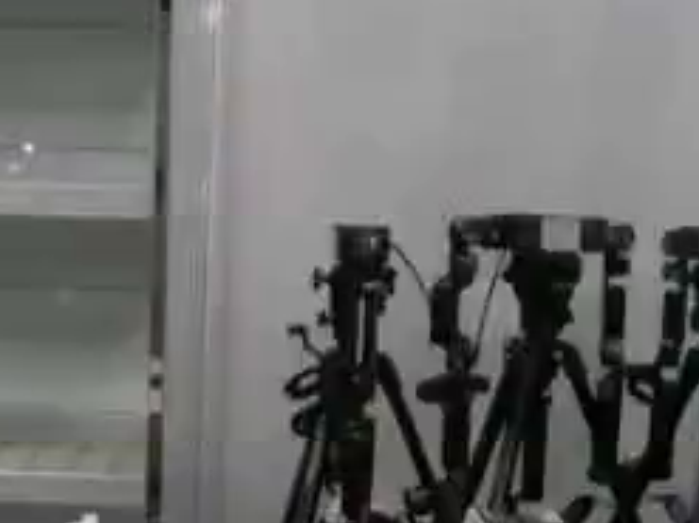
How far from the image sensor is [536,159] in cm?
176.9

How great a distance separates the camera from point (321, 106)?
1716 mm

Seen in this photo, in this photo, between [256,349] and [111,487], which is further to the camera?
[256,349]

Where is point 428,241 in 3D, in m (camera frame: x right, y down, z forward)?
(0.140, -0.032, 1.746)

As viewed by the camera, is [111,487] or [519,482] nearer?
[111,487]

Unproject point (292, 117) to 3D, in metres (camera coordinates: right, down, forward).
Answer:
(-0.106, -0.255, 1.709)

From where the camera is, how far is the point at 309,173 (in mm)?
1714

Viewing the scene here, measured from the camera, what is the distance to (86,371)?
1495mm

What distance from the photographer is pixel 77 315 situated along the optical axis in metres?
1.494

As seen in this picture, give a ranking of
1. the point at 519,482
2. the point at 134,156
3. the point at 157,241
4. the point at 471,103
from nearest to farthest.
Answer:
the point at 157,241
the point at 519,482
the point at 134,156
the point at 471,103

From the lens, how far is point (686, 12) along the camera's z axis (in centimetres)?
178.5

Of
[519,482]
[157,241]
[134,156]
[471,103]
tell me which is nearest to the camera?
[157,241]

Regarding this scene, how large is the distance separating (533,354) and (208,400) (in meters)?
0.608

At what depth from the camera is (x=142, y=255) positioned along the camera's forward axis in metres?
1.499

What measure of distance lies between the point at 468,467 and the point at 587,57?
0.829 m

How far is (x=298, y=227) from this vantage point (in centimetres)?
170.9

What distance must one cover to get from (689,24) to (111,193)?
114.7 centimetres

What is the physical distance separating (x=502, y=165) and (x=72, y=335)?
0.828 m

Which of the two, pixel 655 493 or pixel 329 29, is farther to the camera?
pixel 329 29

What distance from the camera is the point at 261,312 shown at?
1.686m

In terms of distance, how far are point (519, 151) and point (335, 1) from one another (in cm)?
42.7

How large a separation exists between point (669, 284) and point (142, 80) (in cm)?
91.6

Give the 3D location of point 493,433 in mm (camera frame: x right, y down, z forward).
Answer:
(204, 249, 1351)
